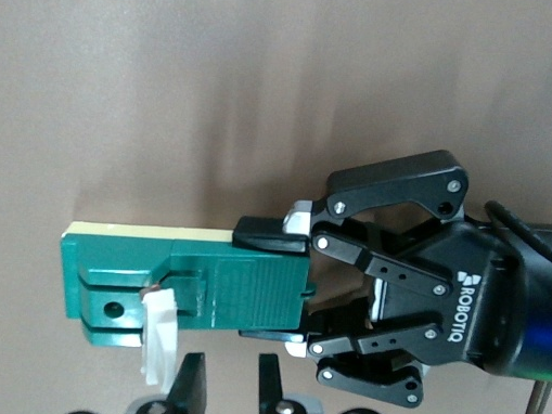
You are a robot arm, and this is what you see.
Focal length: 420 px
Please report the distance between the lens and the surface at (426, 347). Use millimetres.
208 millimeters.
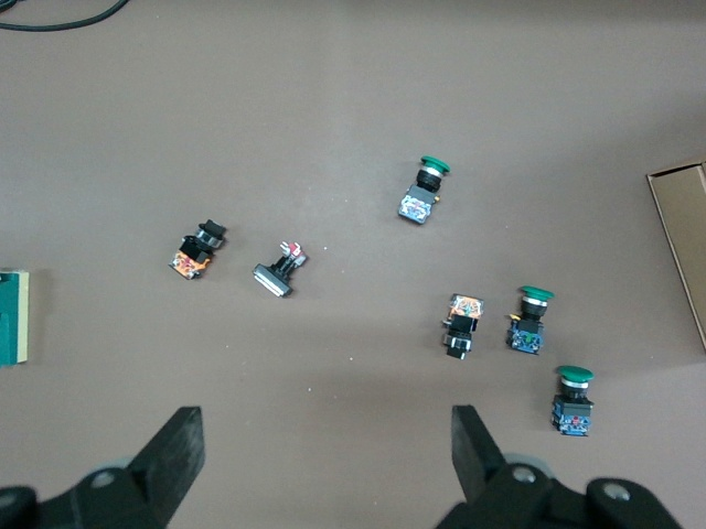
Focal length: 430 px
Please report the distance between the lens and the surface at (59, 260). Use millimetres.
568 millimeters.
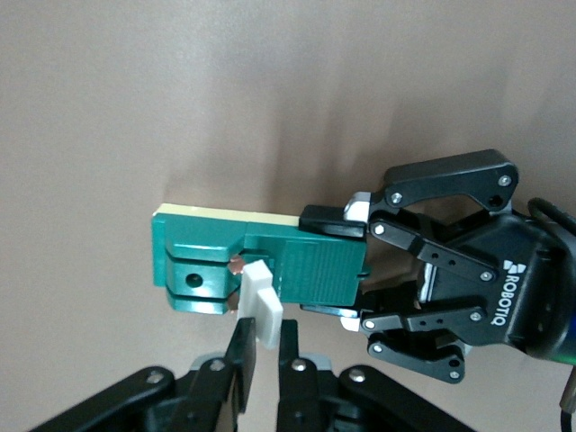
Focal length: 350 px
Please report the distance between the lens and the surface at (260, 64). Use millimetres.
182 millimeters.
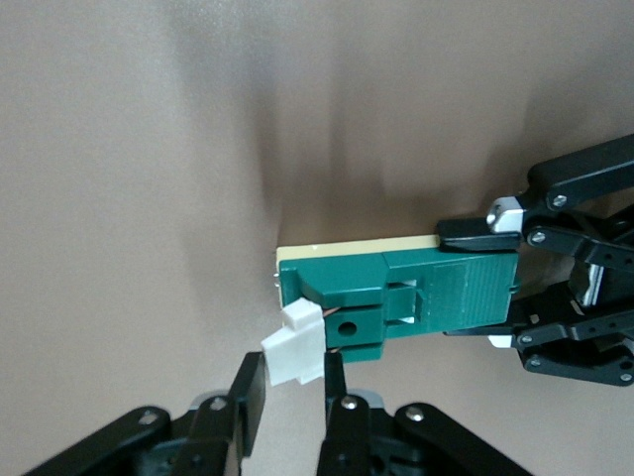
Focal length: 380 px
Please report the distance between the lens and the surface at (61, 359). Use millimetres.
223 millimeters.
